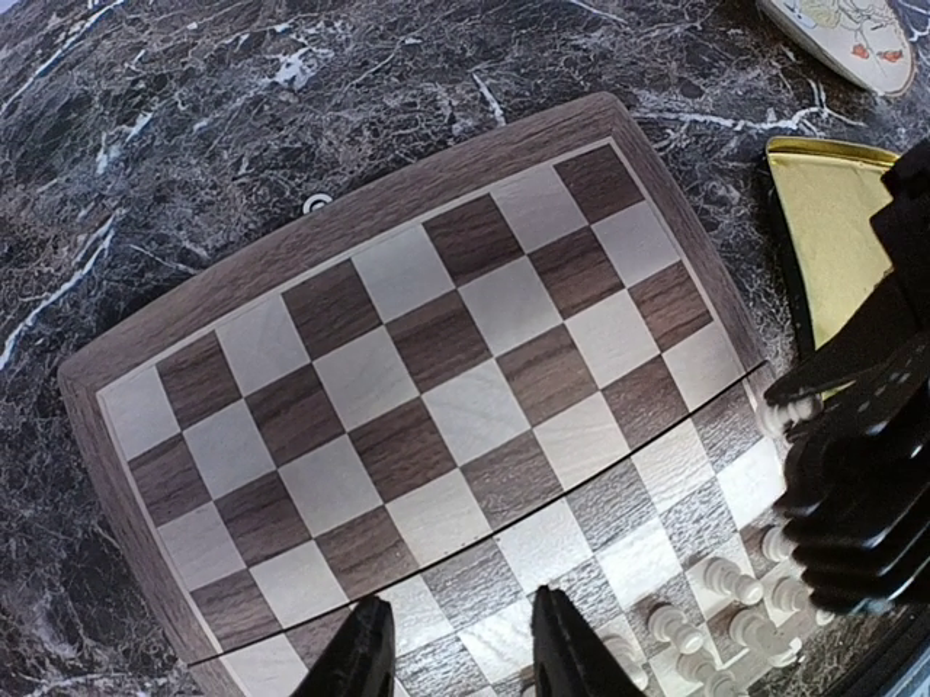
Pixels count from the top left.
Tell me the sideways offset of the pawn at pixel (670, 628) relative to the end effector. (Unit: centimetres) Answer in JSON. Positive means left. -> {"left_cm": -8.4}
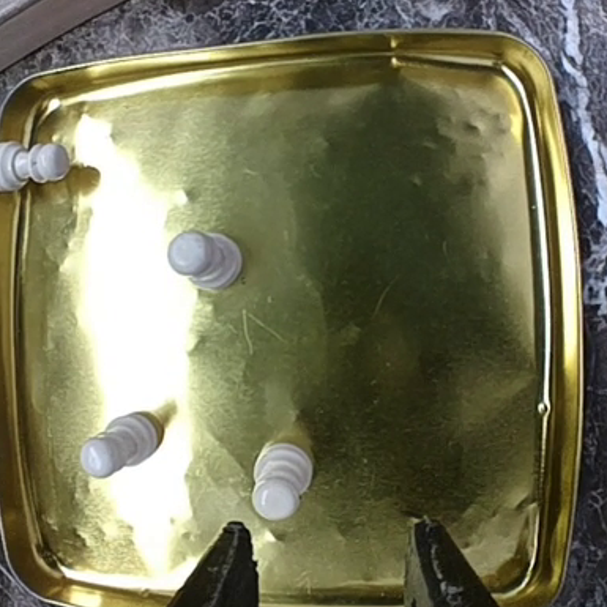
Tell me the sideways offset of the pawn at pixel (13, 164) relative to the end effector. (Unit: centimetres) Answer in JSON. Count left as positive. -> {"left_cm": 9.9}
